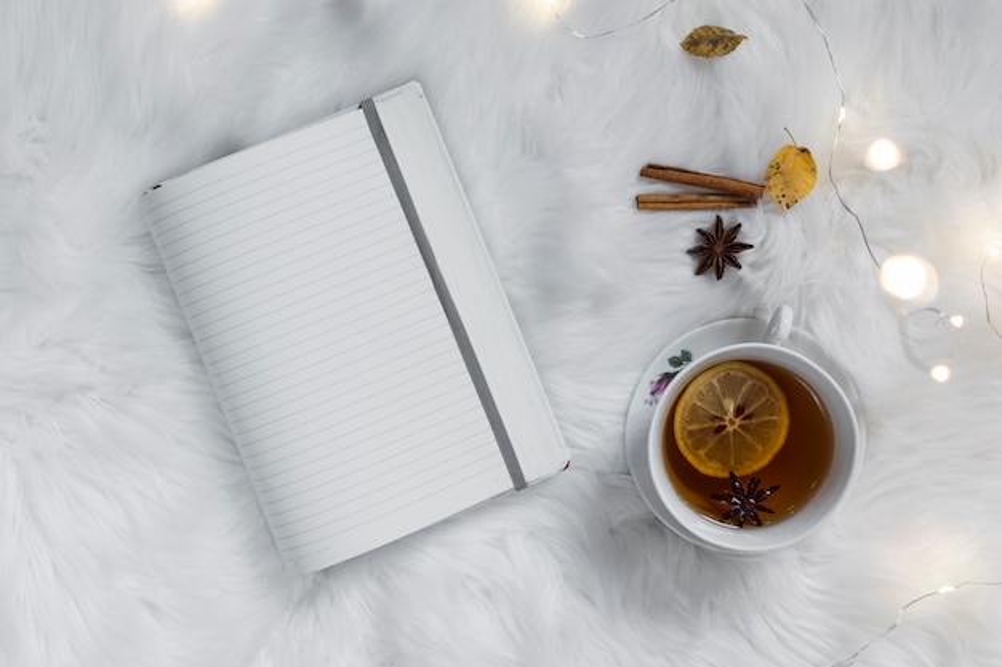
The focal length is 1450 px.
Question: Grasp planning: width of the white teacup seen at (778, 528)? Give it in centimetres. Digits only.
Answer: 10.5

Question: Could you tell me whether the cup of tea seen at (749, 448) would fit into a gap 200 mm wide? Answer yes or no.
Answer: Yes.

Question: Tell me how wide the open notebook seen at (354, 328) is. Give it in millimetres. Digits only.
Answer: 151

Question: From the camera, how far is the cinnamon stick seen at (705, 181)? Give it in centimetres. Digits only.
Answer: 74.7

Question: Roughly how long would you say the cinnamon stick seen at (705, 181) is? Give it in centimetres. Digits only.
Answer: 6.5

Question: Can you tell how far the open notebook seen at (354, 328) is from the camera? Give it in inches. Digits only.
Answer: 28.8

